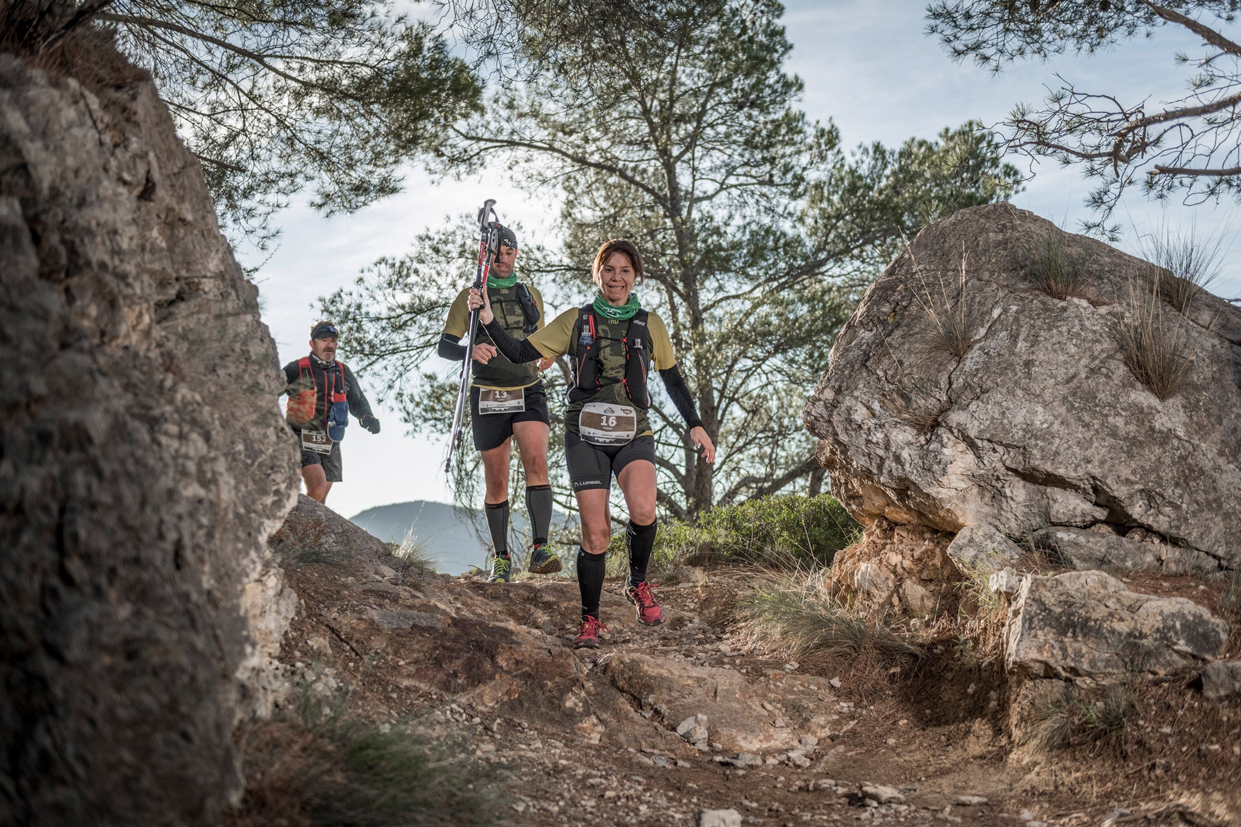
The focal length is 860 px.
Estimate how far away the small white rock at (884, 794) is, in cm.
376.6
